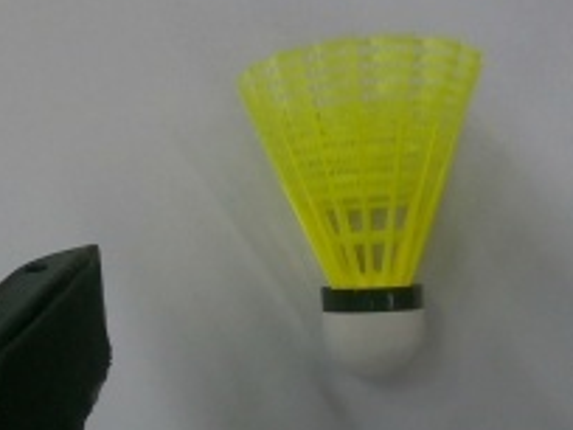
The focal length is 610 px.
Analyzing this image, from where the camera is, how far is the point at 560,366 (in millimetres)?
169

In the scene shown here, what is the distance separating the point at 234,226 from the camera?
0.596 ft

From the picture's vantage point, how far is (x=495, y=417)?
0.164 metres

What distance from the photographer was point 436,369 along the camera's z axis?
0.553ft

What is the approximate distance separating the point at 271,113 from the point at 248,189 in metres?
0.039

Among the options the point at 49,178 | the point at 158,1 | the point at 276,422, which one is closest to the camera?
the point at 276,422

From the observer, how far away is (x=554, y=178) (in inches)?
7.42

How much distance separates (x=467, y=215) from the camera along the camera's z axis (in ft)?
0.604

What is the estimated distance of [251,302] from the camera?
0.174 meters

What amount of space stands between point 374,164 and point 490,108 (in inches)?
2.85

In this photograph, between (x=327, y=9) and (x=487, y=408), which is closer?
(x=487, y=408)

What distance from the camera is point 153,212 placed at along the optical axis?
18.3 centimetres

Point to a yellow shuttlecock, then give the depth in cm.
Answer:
[363, 209], 14.6 cm

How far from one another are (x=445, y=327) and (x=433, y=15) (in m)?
0.105

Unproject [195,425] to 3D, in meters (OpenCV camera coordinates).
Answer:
(-0.025, 0.057, 0.163)

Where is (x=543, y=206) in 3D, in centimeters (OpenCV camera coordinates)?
(7.8, -0.2, 18.5)

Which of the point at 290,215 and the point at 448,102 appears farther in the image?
the point at 290,215

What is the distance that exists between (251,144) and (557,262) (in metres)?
0.098
